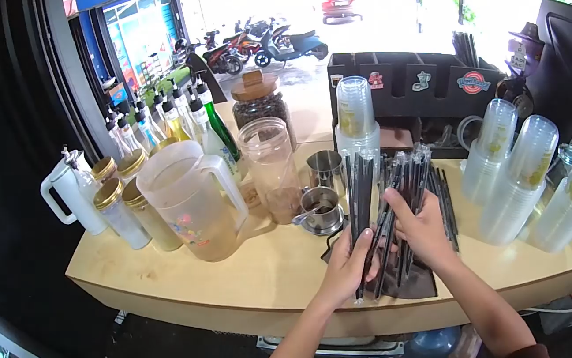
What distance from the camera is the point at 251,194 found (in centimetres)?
65.9

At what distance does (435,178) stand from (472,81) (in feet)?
0.820

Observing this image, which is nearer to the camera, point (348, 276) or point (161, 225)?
point (348, 276)

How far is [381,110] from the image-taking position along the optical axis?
23.66 inches

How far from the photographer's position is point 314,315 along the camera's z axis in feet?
1.059

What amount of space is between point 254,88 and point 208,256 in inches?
15.76

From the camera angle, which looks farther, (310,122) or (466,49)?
(310,122)

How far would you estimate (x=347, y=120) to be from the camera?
50.8 cm

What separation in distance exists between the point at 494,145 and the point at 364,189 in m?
0.290

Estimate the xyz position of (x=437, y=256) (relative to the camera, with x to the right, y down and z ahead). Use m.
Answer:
(0.169, 0.089, 0.264)

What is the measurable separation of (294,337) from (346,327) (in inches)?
7.78

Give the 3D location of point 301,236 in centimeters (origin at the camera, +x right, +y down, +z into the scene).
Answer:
(3.0, 11.5, 53.7)

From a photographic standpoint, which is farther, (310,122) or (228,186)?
(310,122)

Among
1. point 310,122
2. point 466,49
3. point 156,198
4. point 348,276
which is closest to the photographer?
point 348,276

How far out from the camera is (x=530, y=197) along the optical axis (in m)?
0.316

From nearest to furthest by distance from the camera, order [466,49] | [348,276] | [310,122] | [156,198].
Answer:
[348,276] < [156,198] < [466,49] < [310,122]

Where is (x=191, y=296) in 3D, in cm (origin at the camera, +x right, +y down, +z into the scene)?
(-19.6, 22.5, 48.2)

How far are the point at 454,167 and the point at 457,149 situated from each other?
49 mm

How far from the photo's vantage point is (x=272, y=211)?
0.546m

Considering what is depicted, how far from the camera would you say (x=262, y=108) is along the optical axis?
638 millimetres

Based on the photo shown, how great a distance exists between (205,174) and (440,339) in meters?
0.982

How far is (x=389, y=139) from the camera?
0.648 m

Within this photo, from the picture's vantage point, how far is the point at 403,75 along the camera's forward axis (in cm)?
53.5
